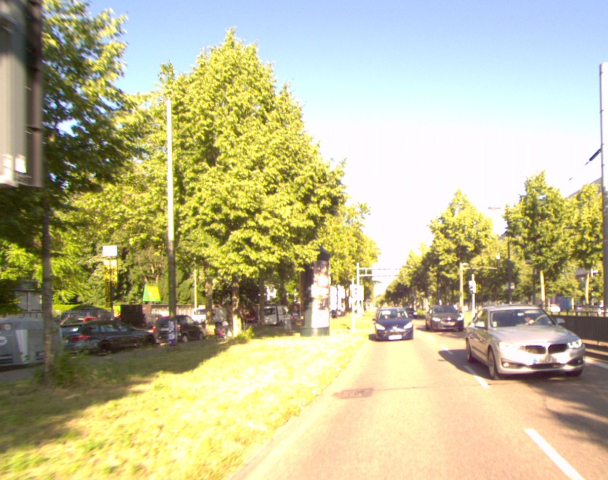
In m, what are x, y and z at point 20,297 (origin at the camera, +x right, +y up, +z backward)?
(-17.07, -3.95, -33.80)

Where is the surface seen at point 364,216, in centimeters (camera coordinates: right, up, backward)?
(738, 262, -5306)

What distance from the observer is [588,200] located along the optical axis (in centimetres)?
3478

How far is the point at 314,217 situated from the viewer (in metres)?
18.9

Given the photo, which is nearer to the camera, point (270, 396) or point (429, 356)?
point (270, 396)

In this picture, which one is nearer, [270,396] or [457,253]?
[270,396]

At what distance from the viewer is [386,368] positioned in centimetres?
1196

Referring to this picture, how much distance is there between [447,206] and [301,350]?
25.7 metres

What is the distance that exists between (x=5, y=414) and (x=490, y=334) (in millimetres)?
8623

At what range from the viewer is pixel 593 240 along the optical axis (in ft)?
116

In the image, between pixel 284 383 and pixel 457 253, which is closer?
pixel 284 383

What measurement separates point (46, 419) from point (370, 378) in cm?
618

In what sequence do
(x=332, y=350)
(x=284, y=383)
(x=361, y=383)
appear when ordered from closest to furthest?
(x=284, y=383)
(x=361, y=383)
(x=332, y=350)

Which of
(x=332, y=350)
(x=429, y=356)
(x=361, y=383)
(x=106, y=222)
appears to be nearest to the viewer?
(x=361, y=383)

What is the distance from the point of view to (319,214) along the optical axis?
19.1m

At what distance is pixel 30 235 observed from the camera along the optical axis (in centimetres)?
941

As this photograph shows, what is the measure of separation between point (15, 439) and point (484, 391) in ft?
23.1

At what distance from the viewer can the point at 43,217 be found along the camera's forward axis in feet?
30.2

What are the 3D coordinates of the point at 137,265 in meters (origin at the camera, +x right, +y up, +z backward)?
(-19.20, -3.55, -63.02)

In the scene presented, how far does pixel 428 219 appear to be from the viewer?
3775 centimetres

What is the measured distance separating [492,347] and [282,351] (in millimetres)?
8286

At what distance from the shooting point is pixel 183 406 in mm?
7514

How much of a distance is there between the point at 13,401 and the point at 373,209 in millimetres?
46790
